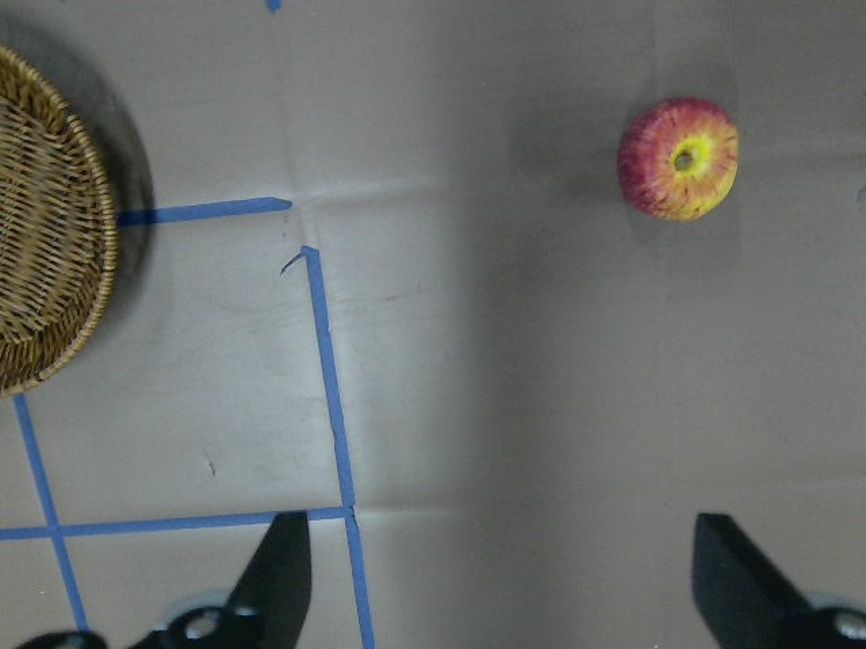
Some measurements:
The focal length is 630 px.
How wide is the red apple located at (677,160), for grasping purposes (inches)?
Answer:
roughly 2.5 inches
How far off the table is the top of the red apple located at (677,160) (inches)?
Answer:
roughly 2.6 inches
